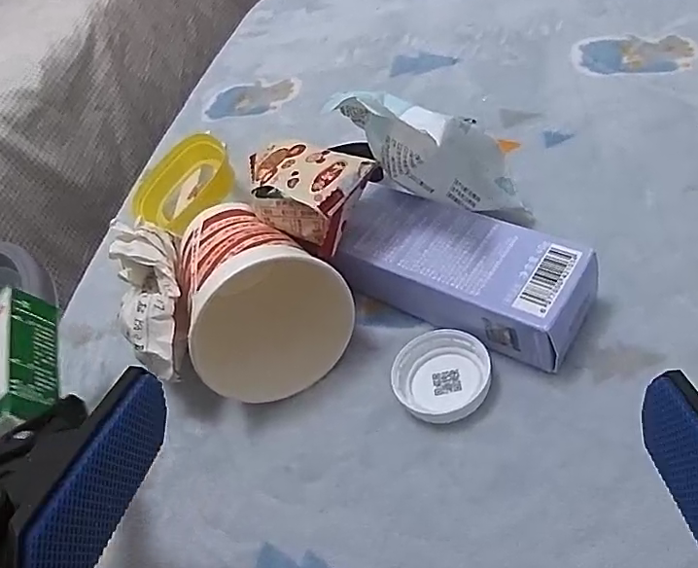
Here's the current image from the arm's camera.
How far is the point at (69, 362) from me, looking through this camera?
33.3 cm
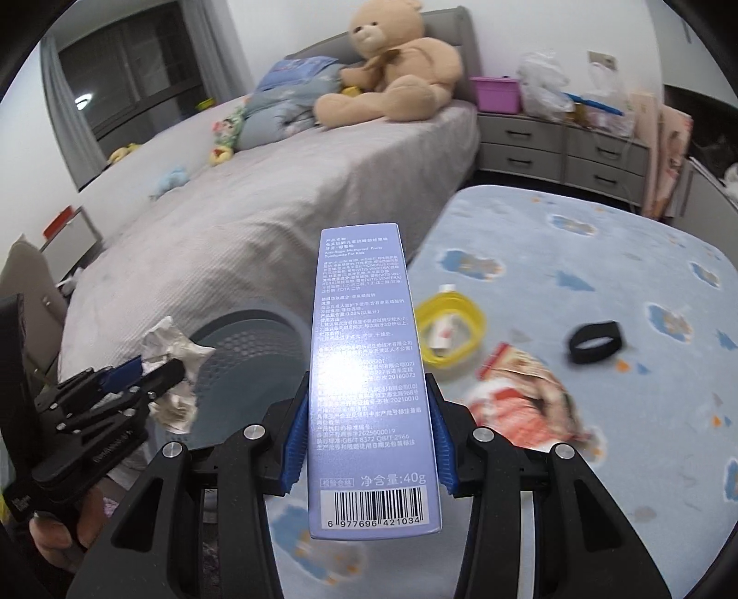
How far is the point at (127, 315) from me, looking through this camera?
34.9 cm
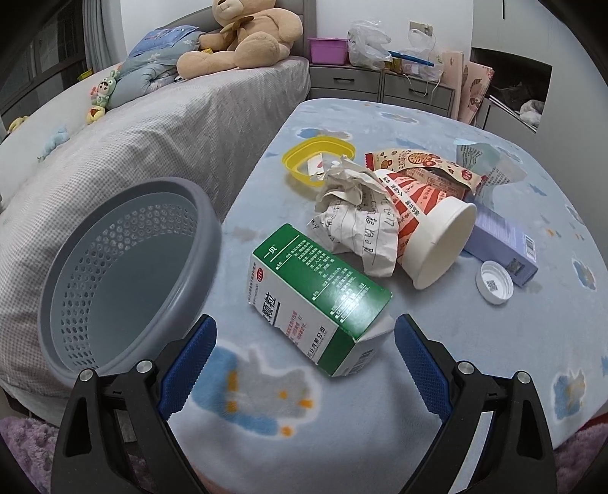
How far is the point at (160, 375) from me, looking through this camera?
6.3 cm
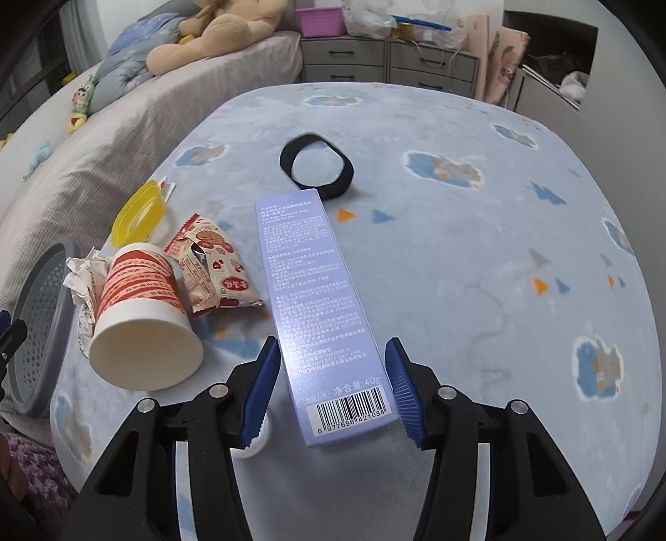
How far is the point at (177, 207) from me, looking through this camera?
22.3 cm
